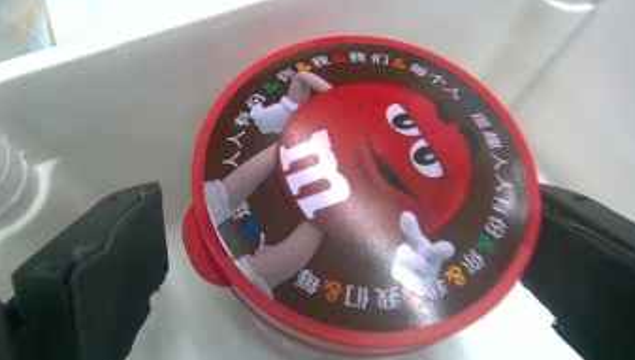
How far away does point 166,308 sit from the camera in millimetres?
130

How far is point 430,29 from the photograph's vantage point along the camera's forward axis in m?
0.122

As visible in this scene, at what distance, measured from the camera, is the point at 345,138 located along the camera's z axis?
7.5 centimetres

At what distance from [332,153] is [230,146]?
19 mm

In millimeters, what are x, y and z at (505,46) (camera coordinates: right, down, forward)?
(66, -47, 146)

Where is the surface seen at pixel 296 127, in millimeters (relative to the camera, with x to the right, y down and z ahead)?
(-4, -10, 76)

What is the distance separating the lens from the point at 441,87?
0.084m

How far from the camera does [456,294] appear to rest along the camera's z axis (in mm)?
65

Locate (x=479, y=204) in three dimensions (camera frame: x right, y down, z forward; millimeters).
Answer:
(28, 4, 72)

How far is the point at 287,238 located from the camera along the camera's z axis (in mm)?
67

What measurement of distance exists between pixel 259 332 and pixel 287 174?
0.077 m

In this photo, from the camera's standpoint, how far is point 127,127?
0.094 metres

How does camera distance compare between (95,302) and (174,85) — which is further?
(174,85)

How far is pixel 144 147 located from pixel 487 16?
111mm

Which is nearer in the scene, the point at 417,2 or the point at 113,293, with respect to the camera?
the point at 113,293

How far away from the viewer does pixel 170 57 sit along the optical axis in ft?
0.279

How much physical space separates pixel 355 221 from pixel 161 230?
4.4 cm

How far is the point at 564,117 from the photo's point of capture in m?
0.151

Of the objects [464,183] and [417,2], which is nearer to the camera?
[464,183]
